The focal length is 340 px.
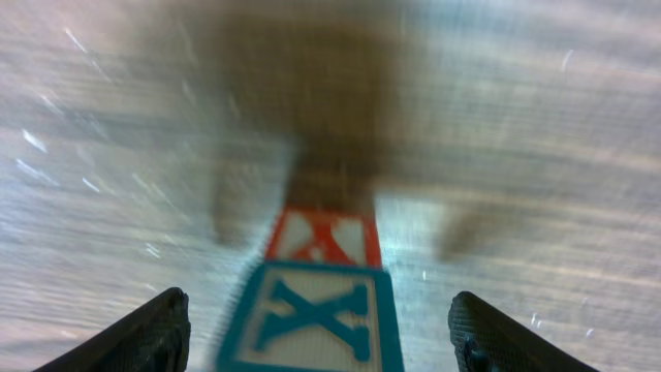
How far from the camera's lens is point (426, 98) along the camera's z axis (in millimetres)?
87

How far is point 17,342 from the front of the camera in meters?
0.14

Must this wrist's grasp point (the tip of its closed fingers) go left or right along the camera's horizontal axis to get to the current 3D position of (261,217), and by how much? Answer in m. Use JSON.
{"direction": "left", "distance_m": 0.020}

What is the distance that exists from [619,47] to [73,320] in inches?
7.77

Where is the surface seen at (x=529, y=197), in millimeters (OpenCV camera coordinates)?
(58, 4, 96)

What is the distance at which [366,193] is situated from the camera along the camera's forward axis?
0.326 feet

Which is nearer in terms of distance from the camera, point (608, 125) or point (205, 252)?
point (608, 125)

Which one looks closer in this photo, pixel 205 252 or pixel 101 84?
pixel 101 84

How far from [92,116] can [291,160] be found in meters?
0.06

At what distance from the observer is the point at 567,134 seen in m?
0.09

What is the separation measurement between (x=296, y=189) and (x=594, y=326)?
0.365ft

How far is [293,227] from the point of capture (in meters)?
0.09

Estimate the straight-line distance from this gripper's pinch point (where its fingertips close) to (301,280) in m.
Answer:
0.03

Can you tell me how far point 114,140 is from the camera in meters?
0.10

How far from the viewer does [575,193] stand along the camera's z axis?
94 millimetres

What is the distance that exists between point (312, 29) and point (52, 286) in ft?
0.44

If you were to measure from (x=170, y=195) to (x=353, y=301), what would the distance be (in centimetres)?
7.0

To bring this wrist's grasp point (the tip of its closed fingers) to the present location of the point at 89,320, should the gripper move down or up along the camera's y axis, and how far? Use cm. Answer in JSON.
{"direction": "down", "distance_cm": 1.9}

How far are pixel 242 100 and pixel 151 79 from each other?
0.03m

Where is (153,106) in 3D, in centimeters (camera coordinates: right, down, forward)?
(-4.9, -2.2, 9.3)

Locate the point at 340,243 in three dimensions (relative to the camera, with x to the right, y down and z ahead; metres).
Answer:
(0.003, 0.015, 0.087)

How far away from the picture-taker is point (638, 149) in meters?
0.09

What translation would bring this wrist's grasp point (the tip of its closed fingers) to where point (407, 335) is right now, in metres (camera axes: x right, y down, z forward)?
(0.029, 0.020, 0.027)

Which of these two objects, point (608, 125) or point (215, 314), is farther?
point (215, 314)

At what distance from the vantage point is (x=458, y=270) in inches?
4.25
